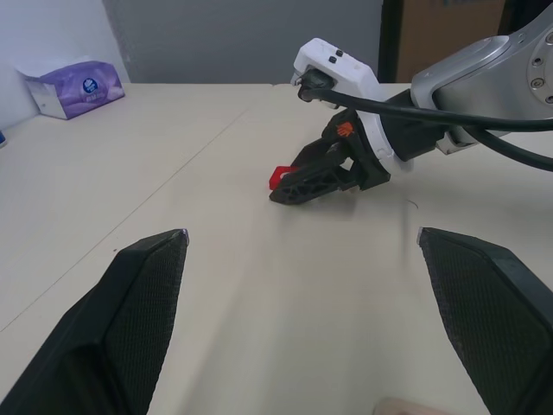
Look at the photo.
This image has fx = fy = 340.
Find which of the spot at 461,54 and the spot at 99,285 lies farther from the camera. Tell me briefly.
The spot at 461,54, by depth.
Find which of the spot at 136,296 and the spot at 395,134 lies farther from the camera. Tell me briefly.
The spot at 395,134, by depth.
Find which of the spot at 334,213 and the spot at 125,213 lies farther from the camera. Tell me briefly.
The spot at 125,213, by depth.
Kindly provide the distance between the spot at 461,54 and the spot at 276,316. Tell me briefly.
It's about 212 millimetres.
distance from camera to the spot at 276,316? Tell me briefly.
I'd estimate 232 millimetres.
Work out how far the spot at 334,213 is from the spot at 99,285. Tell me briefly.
259 millimetres
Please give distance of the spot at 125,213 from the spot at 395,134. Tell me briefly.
Looks like 281 millimetres.
